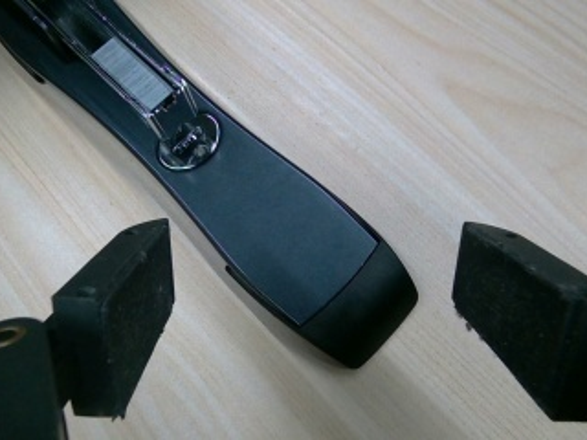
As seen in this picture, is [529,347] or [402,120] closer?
[529,347]

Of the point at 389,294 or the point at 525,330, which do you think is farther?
the point at 389,294

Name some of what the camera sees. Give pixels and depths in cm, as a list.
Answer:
- metal channel (131, 74): 13.9 cm

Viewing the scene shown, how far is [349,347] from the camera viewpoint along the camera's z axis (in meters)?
0.142

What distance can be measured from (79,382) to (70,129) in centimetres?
15.0

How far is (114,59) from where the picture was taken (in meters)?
0.141

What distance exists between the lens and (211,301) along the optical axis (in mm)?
157

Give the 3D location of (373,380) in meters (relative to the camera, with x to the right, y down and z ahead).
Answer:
(0.029, 0.059, 0.148)

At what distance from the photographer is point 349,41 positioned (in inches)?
7.48

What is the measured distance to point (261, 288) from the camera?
0.472 feet

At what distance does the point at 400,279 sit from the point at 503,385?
0.177ft

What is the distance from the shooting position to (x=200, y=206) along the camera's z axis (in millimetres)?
153

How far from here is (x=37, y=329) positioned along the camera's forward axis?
6.2cm

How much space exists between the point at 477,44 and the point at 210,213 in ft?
0.481

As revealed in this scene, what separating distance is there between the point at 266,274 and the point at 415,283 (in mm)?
59

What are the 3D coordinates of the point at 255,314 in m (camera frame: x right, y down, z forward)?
(-0.015, 0.037, 0.155)

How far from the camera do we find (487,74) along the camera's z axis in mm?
184

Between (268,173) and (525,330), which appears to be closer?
(525,330)
